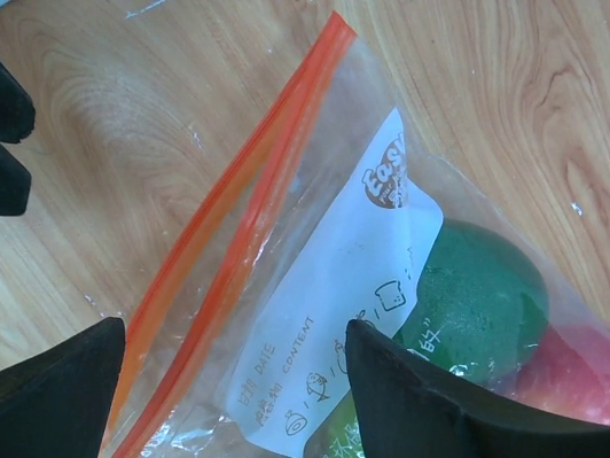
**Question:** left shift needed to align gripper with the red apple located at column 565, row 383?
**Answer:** No

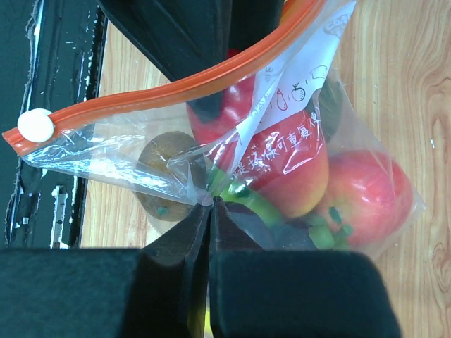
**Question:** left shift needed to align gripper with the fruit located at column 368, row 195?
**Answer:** No

